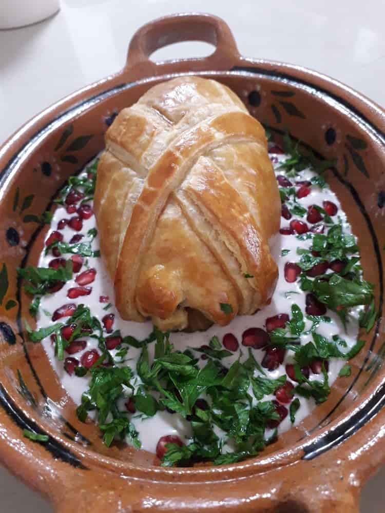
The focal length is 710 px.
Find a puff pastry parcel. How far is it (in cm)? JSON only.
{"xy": [187, 205], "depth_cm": 35.0}
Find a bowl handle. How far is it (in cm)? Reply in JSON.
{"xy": [178, 35], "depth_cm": 44.9}
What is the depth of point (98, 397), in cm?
34.5
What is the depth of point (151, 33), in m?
0.443
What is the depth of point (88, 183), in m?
0.436
